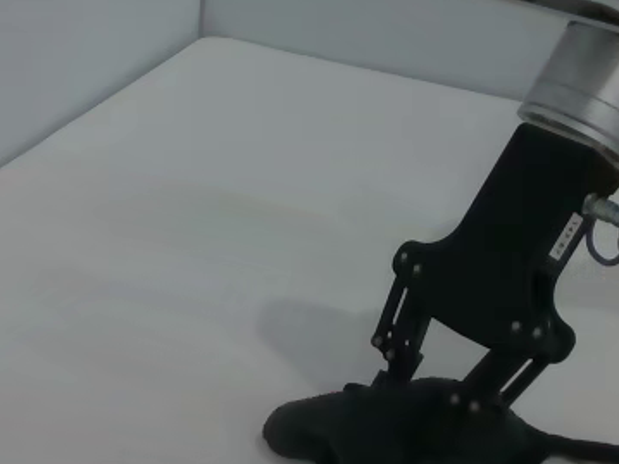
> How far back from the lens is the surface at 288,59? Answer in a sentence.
The depth is 0.953 m.
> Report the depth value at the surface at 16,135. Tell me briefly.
About 0.707 m from the camera.
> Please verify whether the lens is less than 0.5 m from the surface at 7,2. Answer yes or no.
no
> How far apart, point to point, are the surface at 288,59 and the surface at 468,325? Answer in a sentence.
I get 0.541 m.
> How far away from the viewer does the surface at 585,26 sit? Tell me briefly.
0.433 m, roughly.
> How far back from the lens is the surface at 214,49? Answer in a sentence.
The surface at 214,49 sits about 0.952 m away.
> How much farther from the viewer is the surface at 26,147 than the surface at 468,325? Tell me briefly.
About 0.270 m.
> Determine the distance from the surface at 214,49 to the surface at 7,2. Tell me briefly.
Approximately 0.319 m.
